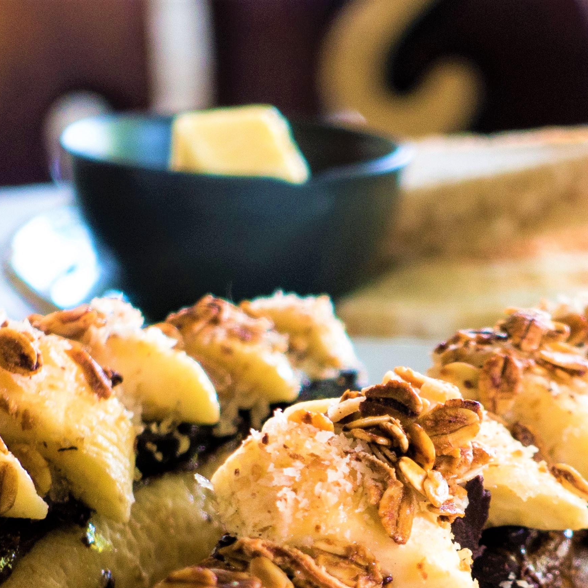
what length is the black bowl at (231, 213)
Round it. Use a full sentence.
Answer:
Based on the photo, the length of the black bowl at (231, 213) is estimated at 0.09 m.
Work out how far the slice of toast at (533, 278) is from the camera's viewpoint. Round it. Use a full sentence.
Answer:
The picture puts the slice of toast at (533, 278) at a depth of 0.63 m.
